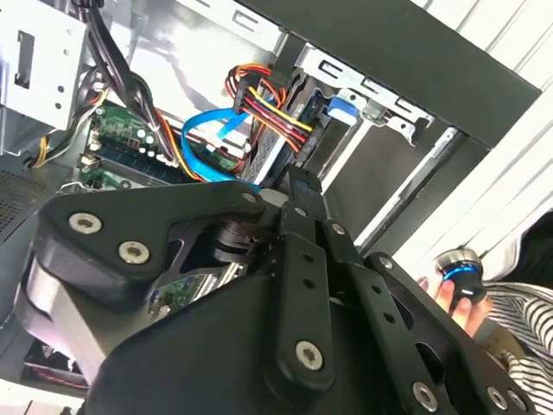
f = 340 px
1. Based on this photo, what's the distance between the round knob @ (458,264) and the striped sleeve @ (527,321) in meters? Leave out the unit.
0.431
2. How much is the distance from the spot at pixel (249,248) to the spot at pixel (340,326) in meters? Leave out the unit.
0.040
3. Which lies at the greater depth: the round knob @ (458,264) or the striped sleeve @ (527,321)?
striped sleeve
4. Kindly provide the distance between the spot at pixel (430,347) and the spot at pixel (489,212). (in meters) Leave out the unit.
0.412
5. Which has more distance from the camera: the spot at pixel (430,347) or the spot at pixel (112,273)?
spot at pixel (430,347)
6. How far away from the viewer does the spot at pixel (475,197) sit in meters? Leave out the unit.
0.424
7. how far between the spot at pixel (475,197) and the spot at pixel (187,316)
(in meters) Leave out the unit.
0.447
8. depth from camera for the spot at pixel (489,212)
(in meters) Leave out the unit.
0.437
